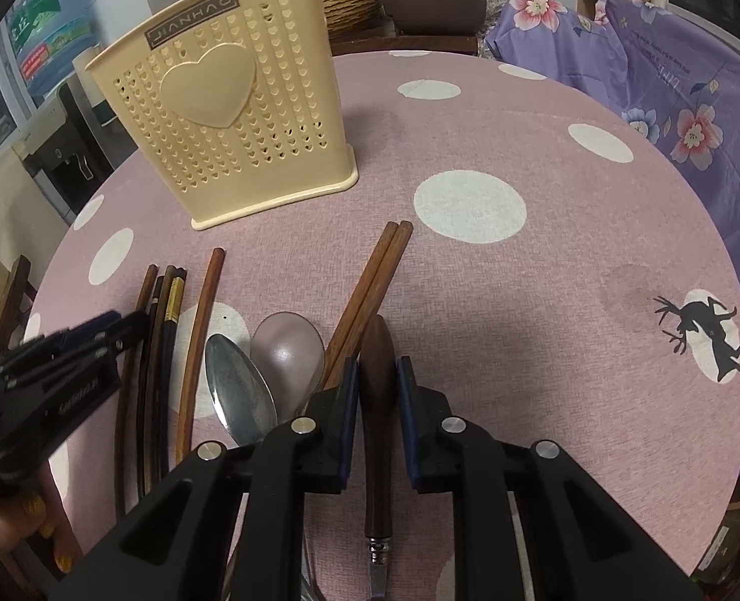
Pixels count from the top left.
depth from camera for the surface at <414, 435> 7.4 centimeters
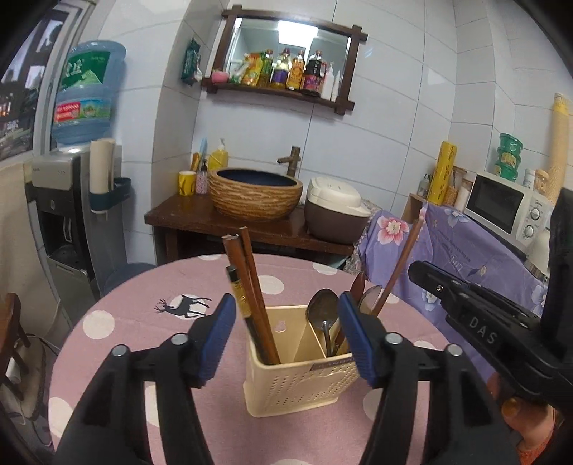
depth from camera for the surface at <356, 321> 9.2 centimeters
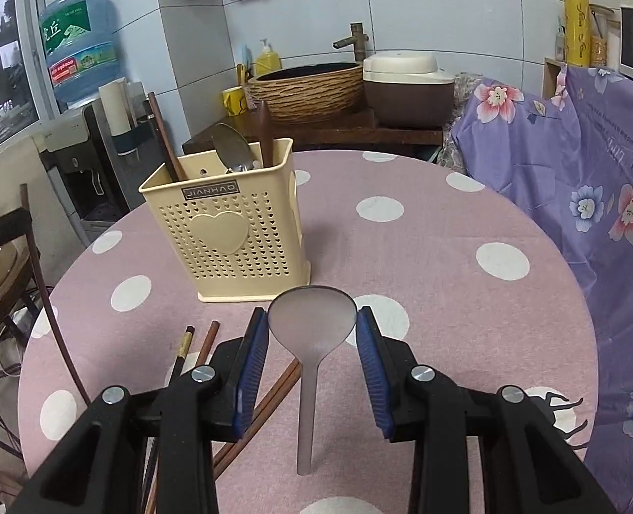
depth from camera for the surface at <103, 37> 62.1 centimeters
